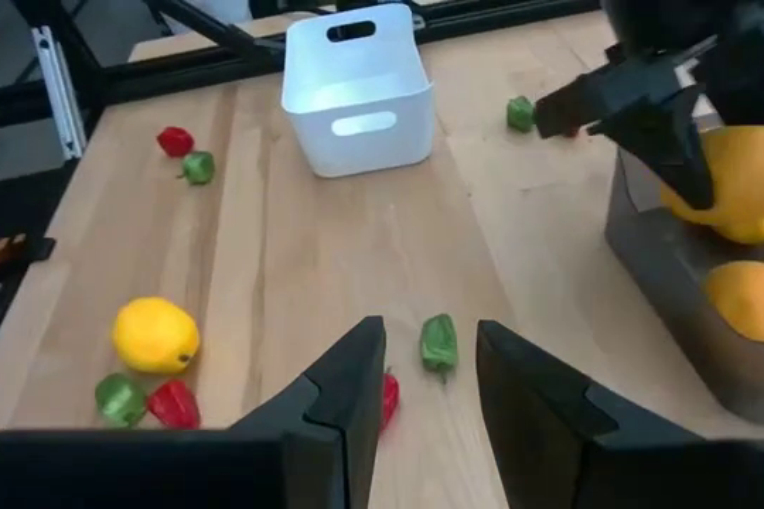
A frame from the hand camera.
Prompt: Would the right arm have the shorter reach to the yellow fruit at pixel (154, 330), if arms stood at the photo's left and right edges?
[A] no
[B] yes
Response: A

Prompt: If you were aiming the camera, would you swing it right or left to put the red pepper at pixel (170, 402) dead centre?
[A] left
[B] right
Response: A

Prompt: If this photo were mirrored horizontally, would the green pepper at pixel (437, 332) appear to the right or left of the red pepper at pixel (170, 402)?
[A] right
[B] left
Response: B

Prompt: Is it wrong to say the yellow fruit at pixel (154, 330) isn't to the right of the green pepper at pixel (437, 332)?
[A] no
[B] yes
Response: A

